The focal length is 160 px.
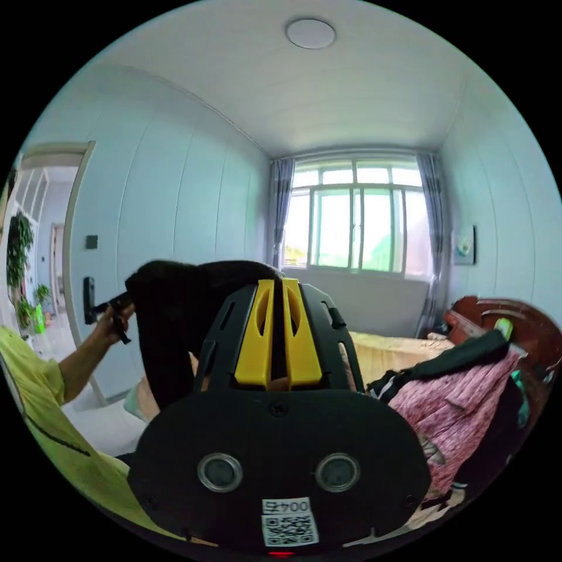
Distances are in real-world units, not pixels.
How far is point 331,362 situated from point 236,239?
2.139 metres

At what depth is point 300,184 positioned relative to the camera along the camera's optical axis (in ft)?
8.148

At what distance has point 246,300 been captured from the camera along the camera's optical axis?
9.4 cm

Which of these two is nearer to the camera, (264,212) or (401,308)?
(401,308)

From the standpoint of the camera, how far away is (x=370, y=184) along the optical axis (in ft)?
6.408

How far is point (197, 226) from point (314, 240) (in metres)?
1.675

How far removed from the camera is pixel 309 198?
243.8 cm

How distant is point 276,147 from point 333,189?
122.2 centimetres

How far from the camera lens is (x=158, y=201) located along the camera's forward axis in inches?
42.47

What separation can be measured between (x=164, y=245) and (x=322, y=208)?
2.215 meters

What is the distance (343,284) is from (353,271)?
0.768 ft

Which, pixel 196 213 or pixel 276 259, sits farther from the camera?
pixel 276 259

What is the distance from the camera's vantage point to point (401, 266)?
191.9cm

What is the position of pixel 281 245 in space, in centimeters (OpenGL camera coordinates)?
(-1.3, 64.4, -261.1)

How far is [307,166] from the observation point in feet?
7.825

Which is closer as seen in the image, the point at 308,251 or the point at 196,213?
the point at 196,213

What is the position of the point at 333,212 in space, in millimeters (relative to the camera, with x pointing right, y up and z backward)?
(783, 1104, -2286)

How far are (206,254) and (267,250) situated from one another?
4.030 ft

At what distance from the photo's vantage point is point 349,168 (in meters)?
2.066

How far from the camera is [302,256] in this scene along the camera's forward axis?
255.2 cm

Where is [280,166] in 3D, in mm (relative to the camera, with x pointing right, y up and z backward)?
(-47, 2144, -2509)
